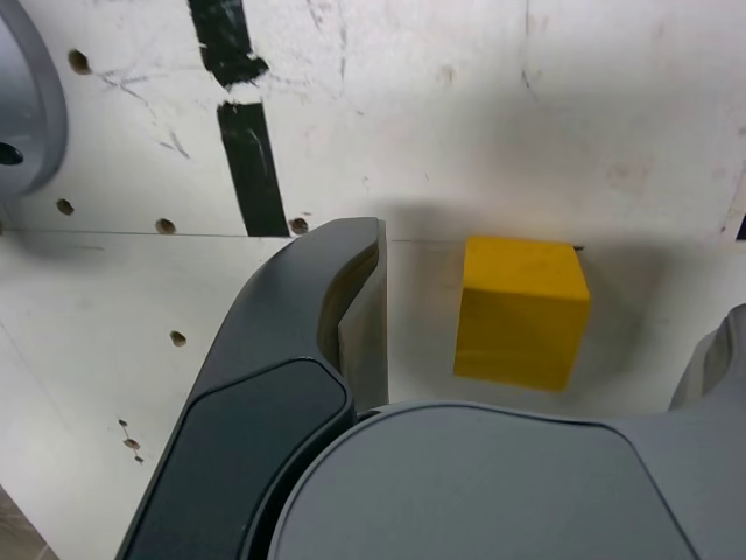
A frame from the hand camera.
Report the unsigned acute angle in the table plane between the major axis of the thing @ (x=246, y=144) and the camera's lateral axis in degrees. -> 84 deg
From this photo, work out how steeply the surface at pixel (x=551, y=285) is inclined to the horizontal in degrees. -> 89 deg
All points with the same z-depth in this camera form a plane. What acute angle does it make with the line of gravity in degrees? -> 57 deg
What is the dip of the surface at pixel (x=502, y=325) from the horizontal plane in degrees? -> 1 deg
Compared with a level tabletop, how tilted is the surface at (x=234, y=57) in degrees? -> 0 deg
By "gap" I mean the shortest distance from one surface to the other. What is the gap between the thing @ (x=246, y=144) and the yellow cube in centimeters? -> 7.3 cm
